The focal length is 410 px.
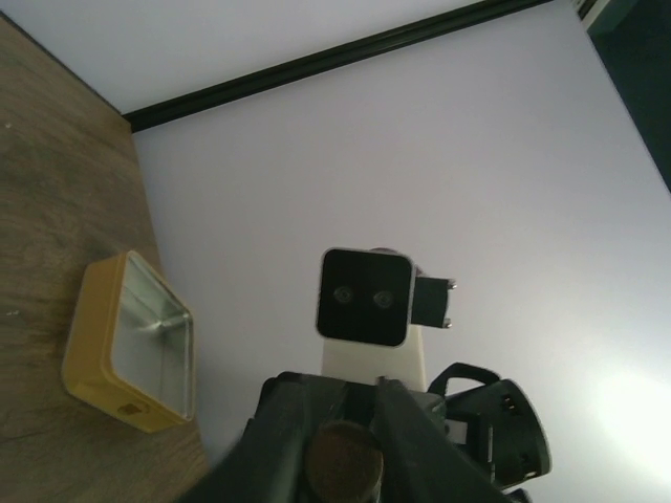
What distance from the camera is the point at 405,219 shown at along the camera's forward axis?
78.9 centimetres

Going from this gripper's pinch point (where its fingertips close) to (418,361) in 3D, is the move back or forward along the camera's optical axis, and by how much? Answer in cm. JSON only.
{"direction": "forward", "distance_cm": 10.3}

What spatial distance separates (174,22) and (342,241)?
46.1 cm

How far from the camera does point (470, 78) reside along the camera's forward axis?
835 mm

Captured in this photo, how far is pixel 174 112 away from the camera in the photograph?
32.84 inches

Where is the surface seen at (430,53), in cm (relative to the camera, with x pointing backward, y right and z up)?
(-84.9, 18.9, 41.9)

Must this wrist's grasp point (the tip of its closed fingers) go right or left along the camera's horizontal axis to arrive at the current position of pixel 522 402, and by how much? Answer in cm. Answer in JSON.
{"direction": "right", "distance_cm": 10.5}

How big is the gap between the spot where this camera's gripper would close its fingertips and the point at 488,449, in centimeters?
10.7

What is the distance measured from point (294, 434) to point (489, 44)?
3.150 feet

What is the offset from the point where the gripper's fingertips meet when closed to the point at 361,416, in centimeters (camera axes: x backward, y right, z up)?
(-7.3, 0.8, -3.2)

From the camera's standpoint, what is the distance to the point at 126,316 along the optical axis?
1.891 ft

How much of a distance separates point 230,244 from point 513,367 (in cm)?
57.0

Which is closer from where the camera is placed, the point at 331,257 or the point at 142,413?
the point at 331,257

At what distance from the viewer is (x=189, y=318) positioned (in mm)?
657

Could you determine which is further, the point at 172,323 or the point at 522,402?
the point at 172,323

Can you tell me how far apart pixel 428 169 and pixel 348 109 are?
0.203 m

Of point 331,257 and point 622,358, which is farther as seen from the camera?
point 622,358

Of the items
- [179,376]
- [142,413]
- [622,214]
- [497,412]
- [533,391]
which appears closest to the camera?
[497,412]

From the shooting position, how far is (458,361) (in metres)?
0.734

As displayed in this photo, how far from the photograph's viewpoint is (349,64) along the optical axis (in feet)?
2.796

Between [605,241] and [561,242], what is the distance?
8.1 cm

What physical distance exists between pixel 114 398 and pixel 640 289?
85.1 cm

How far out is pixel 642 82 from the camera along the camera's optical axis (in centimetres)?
230.7

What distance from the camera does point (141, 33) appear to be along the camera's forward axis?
2.141 feet

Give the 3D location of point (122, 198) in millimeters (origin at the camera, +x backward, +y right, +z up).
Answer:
(-674, -359, 93)

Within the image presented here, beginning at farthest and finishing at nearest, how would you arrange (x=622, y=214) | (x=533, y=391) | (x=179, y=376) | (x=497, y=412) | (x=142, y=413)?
(x=622, y=214) > (x=533, y=391) > (x=179, y=376) > (x=142, y=413) > (x=497, y=412)

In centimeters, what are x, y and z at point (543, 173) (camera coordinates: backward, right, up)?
(-79.1, 39.5, 15.8)
